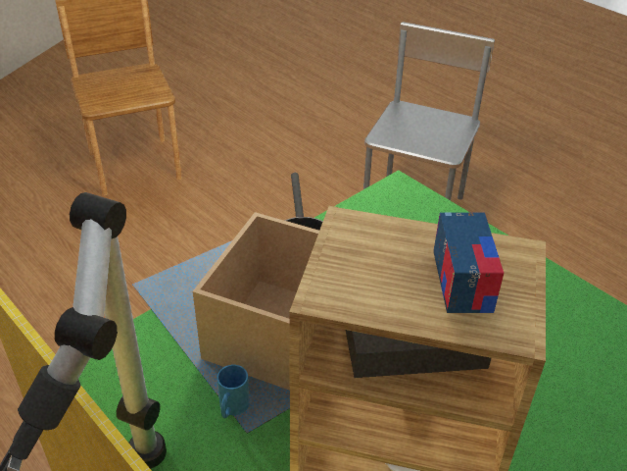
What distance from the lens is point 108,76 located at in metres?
3.628

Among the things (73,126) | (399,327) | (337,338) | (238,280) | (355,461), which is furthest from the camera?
(73,126)

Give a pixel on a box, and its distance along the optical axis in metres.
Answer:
(467, 262), 0.972 metres

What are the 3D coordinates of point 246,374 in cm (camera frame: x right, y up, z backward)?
(-14.4, -29.7, -156.0)

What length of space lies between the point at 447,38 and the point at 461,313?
7.956 feet

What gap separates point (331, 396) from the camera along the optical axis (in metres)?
1.256

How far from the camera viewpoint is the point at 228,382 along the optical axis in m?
1.609

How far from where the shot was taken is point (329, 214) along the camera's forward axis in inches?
46.00

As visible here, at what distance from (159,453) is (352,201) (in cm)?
98.8

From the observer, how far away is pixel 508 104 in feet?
14.423

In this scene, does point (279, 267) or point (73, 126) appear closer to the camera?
point (279, 267)

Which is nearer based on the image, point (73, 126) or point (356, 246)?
point (356, 246)

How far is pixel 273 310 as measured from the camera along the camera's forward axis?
182.7 centimetres

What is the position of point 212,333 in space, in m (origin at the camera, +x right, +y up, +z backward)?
(-0.227, -0.218, -1.630)

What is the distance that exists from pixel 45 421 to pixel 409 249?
57.4 cm

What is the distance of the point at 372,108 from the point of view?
4332 mm

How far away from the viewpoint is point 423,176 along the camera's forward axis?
3814mm

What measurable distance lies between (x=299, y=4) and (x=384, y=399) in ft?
15.844
